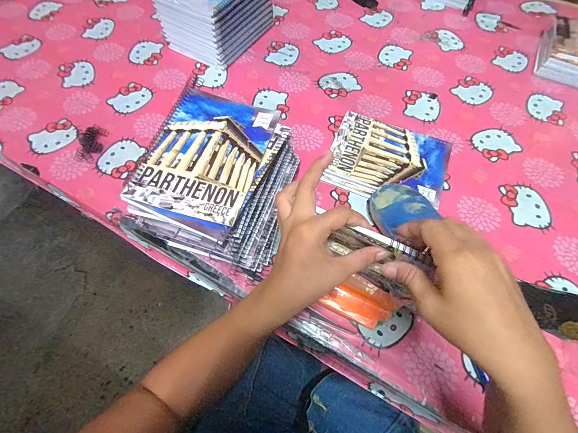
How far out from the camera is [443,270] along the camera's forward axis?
217 mm

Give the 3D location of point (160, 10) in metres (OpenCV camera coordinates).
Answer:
(-0.256, -0.409, 0.575)

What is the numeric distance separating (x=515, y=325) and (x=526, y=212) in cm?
37.3

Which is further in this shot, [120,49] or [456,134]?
[120,49]

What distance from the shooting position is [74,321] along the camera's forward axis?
3.966 ft

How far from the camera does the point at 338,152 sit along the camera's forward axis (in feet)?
1.661

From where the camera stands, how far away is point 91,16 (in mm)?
694

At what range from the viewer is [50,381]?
1099 millimetres

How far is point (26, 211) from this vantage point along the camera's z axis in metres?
1.391

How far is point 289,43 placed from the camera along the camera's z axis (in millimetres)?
669

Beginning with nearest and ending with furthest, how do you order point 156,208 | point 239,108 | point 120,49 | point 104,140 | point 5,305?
point 156,208 → point 239,108 → point 104,140 → point 120,49 → point 5,305

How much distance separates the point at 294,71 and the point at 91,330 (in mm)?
1286

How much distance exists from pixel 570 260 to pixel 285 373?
1.567 ft

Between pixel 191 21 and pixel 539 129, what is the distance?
0.702 metres

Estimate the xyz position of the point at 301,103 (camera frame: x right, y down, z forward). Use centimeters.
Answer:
(2.4, -22.6, 58.0)

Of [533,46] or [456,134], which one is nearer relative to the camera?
[456,134]

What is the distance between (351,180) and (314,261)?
0.261 metres

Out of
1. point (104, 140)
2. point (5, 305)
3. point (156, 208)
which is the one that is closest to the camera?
point (156, 208)

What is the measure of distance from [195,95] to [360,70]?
1.248 ft

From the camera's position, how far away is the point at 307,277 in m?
0.262

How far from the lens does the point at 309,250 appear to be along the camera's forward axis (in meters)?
0.260

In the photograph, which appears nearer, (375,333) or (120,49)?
(375,333)

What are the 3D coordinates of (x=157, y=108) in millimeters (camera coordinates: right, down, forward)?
(-259, -214, 573)
